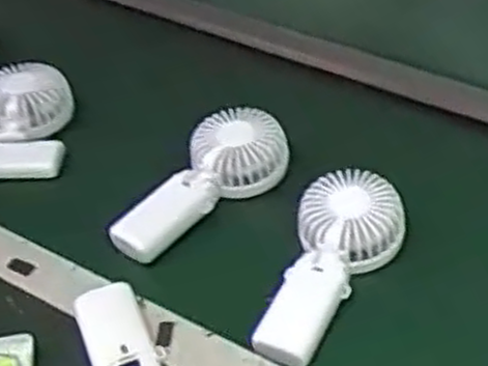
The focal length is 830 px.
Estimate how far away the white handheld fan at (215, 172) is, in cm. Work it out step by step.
Opposite edges: (108, 234), (282, 127)
Physical size: about 18.5 cm
Size in pixels = sqrt((282 - 108)^2 + (234 - 127)^2) = 204 px
Depth = focal length * physical size / size in pixels = 830 * 18.5 / 204 = 75.3 cm
